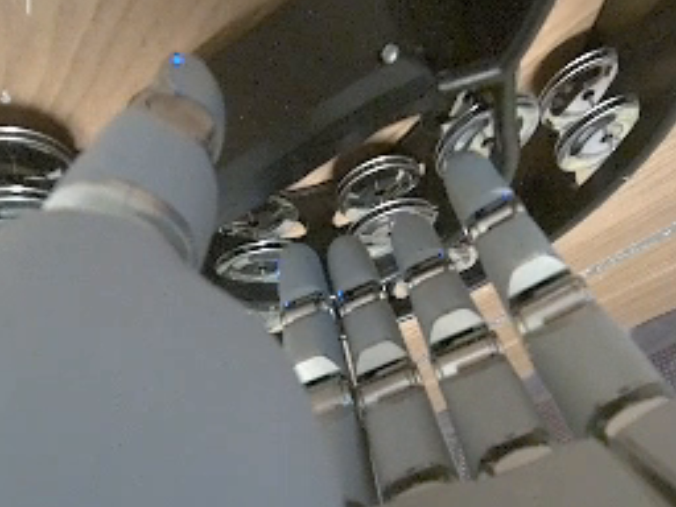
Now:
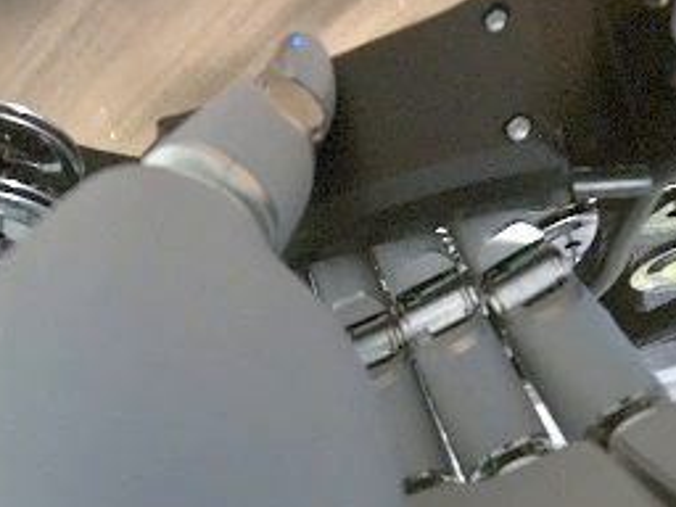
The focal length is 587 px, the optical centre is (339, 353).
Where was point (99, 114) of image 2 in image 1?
hidden
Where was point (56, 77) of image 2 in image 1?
hidden
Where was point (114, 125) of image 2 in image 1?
hidden
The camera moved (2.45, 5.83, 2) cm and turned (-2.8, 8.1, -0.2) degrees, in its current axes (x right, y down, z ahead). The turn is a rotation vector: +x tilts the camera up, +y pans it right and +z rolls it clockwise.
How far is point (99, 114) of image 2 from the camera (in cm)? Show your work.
In image 1: hidden, so can't triangulate
Estimated depth ≈ 28.0 cm
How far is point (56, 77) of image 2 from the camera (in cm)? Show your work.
In image 1: hidden, so can't triangulate
Estimated depth ≈ 25.2 cm
